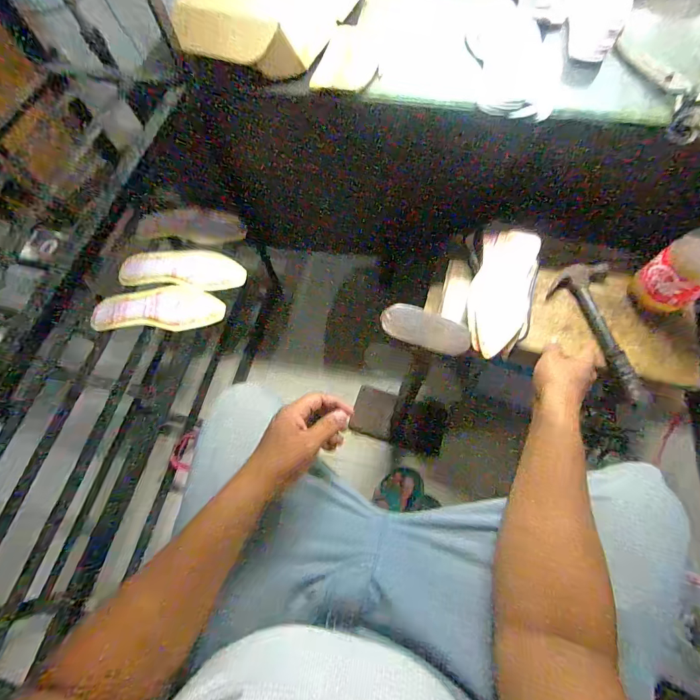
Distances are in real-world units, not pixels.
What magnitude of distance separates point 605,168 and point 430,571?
0.652 meters

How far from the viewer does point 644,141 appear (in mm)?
541

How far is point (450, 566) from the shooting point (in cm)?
43.8

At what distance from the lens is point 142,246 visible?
786 mm

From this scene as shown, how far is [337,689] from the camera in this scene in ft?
1.026

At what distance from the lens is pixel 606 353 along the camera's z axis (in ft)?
2.058

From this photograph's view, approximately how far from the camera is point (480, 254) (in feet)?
2.261

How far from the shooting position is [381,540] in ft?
1.498

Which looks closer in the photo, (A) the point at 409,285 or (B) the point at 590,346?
(B) the point at 590,346

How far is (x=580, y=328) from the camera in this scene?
2.157ft

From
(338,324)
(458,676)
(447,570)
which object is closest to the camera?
(458,676)

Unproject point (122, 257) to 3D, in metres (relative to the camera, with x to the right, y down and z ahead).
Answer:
(-0.450, -0.186, 0.753)

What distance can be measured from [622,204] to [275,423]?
0.635 m

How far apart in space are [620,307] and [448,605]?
57.7 cm

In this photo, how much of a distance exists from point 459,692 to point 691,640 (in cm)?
55.1

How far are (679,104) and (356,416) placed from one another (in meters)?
0.832

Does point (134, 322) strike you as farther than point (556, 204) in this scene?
Yes

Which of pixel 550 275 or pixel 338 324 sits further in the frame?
pixel 338 324

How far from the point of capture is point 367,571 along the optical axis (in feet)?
1.431

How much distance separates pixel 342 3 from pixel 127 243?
58.6 cm

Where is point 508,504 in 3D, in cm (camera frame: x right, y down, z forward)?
(18.6, 18.0, 44.5)

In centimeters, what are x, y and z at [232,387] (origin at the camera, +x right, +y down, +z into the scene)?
(-31.2, 10.0, 102.6)

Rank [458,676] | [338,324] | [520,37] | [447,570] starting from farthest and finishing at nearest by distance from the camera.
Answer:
[338,324] > [520,37] > [447,570] > [458,676]
